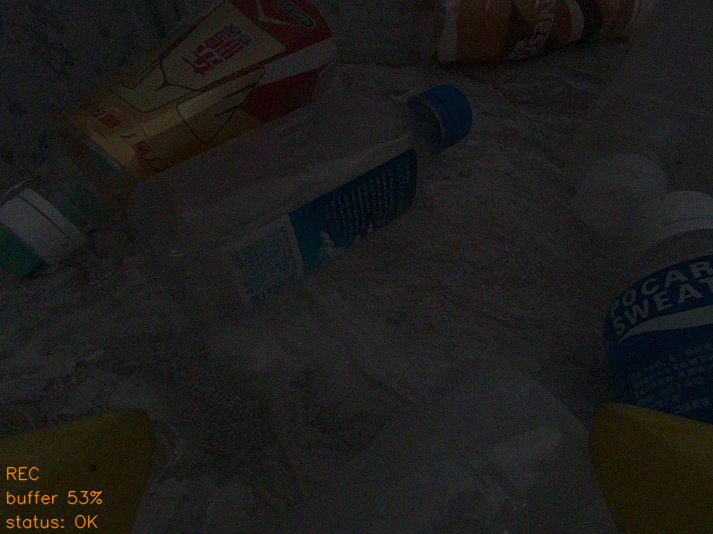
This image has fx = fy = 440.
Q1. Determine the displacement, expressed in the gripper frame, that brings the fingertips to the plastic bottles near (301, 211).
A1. 2.5 centimetres left, 2.0 centimetres up, 8.7 centimetres forward.

